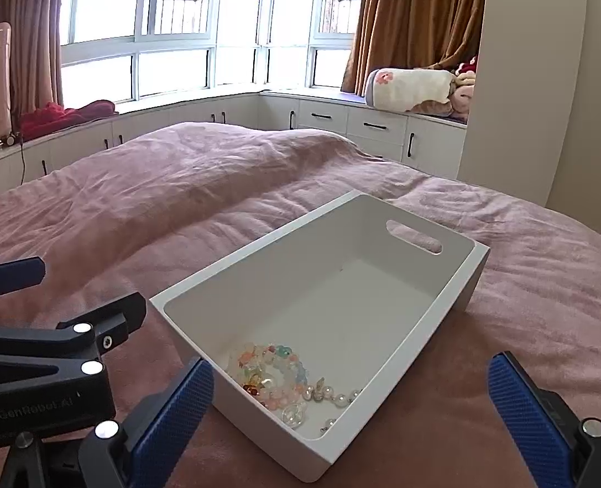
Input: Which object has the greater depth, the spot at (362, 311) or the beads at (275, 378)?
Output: the spot at (362, 311)
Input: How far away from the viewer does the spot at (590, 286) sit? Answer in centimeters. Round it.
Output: 39 centimeters
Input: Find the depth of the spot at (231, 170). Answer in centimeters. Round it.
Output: 63 centimeters
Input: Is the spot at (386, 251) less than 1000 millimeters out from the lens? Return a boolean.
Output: true
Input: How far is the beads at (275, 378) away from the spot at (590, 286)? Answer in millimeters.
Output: 488 millimeters
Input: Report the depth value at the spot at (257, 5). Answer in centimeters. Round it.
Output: 246 centimeters
